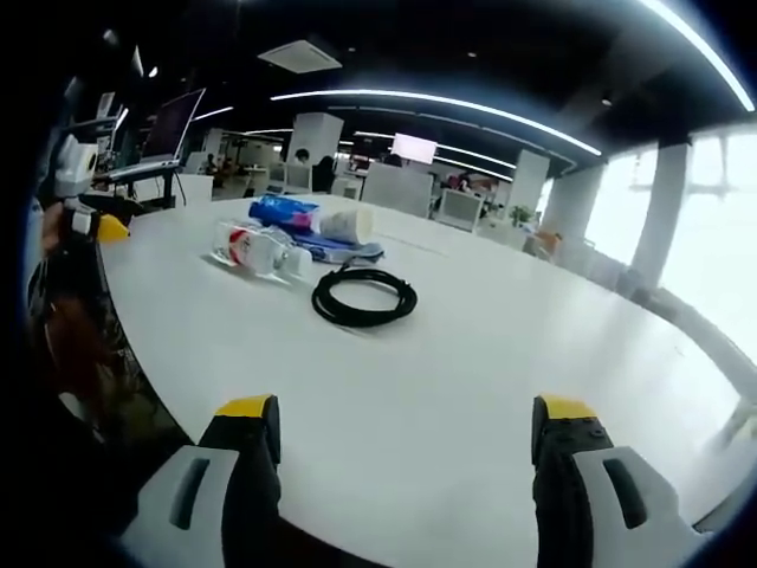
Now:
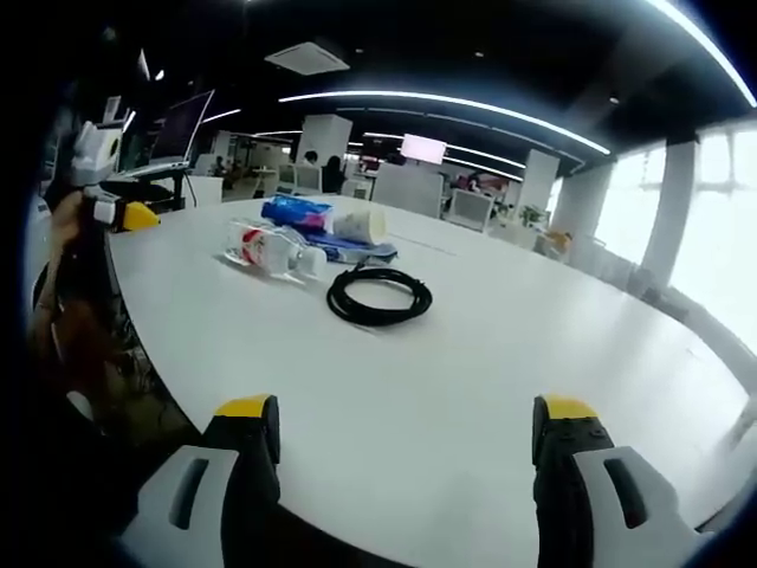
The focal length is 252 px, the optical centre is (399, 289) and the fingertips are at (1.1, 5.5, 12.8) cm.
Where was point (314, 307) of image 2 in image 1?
[299, 308]
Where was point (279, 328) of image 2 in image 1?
[265, 329]
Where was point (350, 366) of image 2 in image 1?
[336, 367]
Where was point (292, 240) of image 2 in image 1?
[278, 241]
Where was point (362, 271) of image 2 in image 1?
[348, 272]
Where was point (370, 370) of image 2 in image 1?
[356, 372]
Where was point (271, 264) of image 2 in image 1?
[257, 264]
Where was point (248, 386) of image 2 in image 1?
[237, 387]
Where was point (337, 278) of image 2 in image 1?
[323, 279]
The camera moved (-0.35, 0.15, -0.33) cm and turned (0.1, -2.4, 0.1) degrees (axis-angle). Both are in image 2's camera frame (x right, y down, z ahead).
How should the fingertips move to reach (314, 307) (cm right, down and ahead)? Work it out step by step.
Same point in image 1: (299, 308)
Lens distortion: small
Corrected for the turn = (299, 308) rotated by (-0.1, 2.4, -0.1) degrees = (311, 308)
Shift in x = 311 - 314 = -3 px, too small to triangulate
Depth: about 25.6 cm
Right of the camera: about -9.1 cm
Down from the camera: about 1.8 cm
Offset = (right, down, depth) - fingertips = (-9.1, 1.8, 25.6) - (1.1, 5.5, 12.8) = (-10.2, -3.7, 12.8) cm
If I closed now, would that point be between the fingertips? no
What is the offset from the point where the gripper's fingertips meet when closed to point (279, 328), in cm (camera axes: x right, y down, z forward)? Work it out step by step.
Same point in image 1: (265, 329)
Lens distortion: too large to triangulate
Depth: about 20.9 cm
Right of the camera: about -10.9 cm
Down from the camera: about 3.5 cm
Offset = (right, down, depth) - fingertips = (-10.9, 3.5, 20.9) - (1.1, 5.5, 12.8) = (-12.0, -2.0, 8.1) cm
If I closed now, would that point be between the fingertips? no
